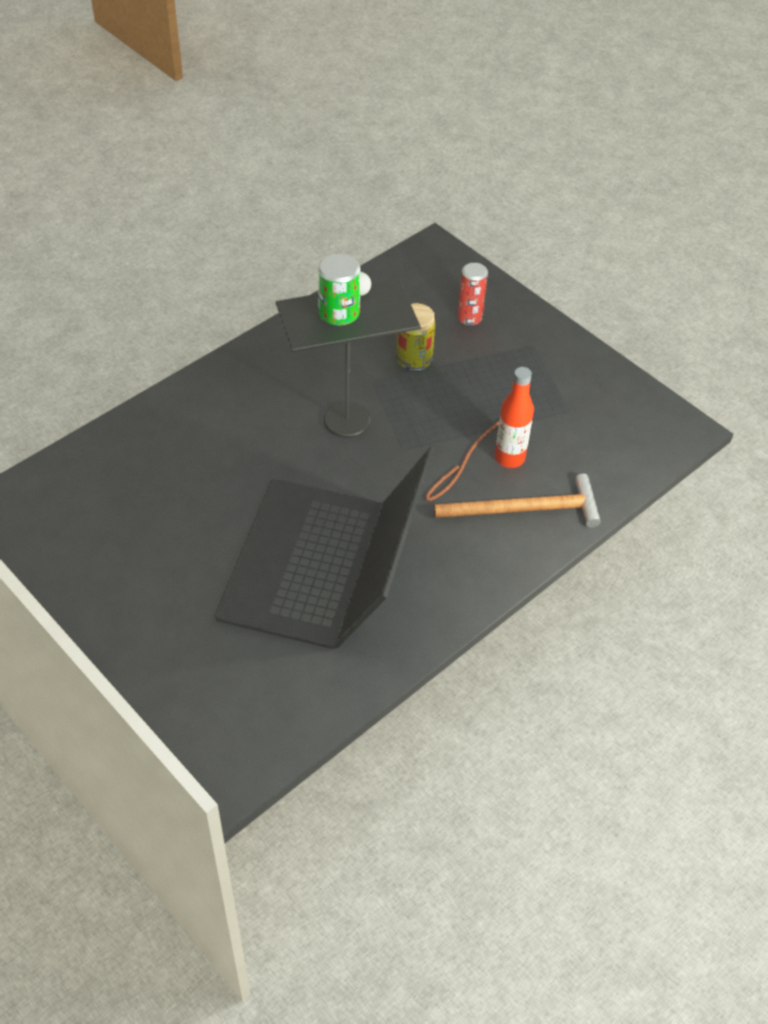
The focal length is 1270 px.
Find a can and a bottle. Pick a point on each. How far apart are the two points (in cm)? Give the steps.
Can: at (339, 289), depth ~ 221.1 cm
Bottle: at (515, 422), depth ~ 236.4 cm
Difference in the image plane ~ 39.2 cm
Depth difference = 236.4 - 221.1 = 15.3 cm
Straight-line distance = sqrt(difference in the image plane**2 + depth difference**2) = sqrt(39.2**2 + 15.3**2) = 42.1 cm
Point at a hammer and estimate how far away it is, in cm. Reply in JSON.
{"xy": [529, 504], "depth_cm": 238.0}
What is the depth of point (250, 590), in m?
2.255
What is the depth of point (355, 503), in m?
2.384
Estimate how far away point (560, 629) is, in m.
3.109
